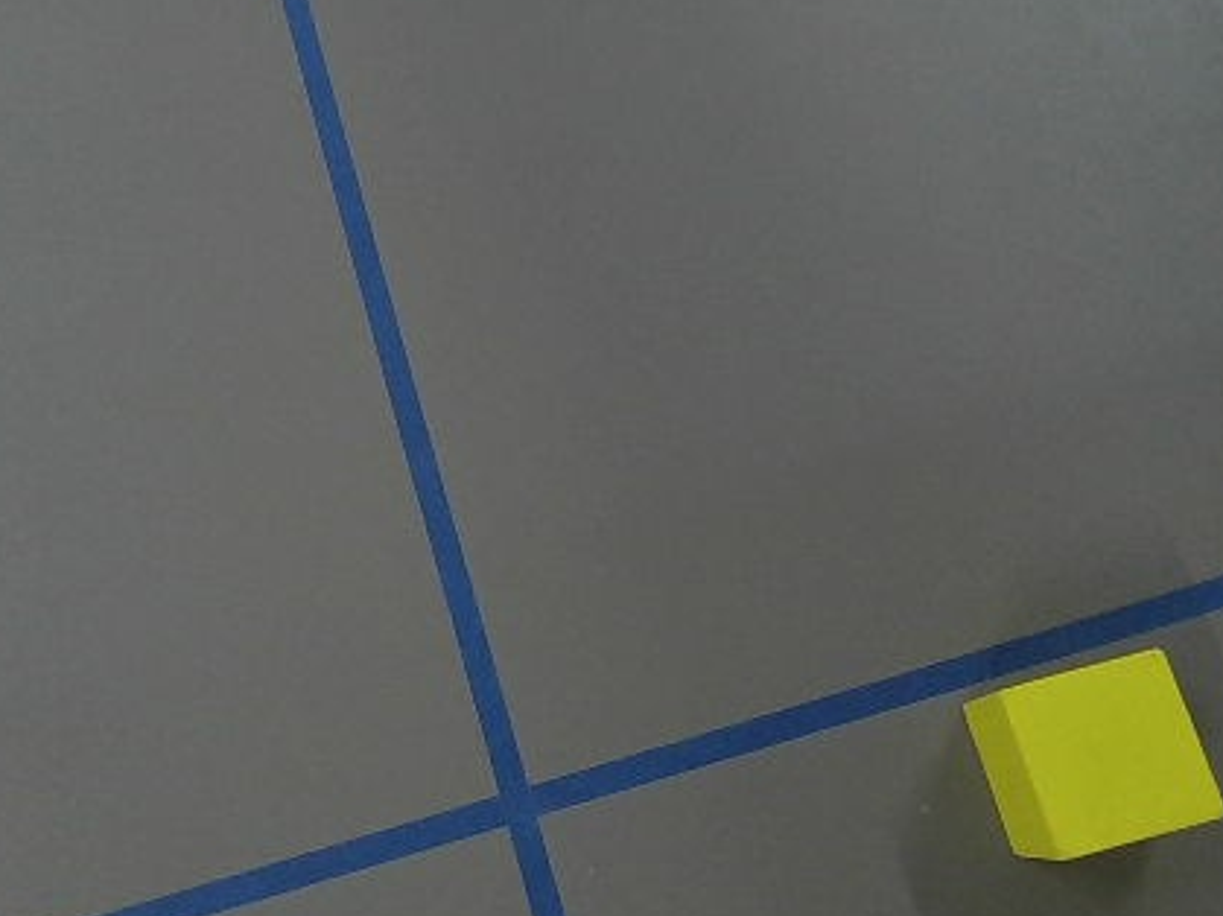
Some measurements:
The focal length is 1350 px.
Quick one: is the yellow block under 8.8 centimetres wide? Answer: yes
